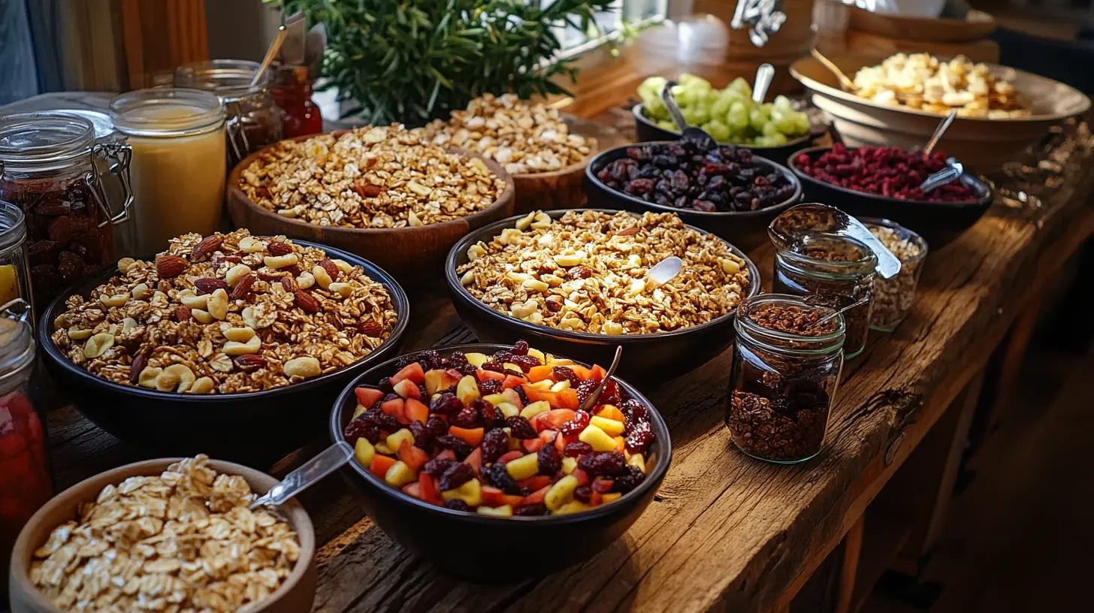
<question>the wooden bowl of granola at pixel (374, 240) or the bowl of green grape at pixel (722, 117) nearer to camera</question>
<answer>The wooden bowl of granola.</answer>
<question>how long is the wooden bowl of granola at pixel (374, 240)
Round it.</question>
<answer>About 26 centimeters.</answer>
